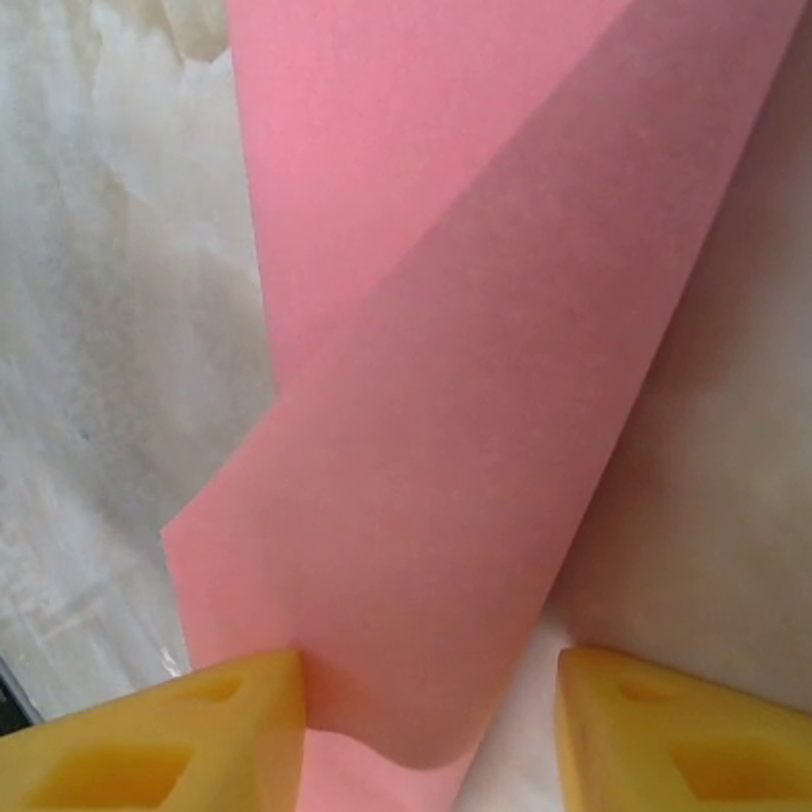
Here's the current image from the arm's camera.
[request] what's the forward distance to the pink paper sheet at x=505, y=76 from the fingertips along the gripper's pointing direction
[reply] About 0.9 cm
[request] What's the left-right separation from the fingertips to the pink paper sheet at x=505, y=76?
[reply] 0.7 cm right
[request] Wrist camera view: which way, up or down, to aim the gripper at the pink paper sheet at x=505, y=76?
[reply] Up
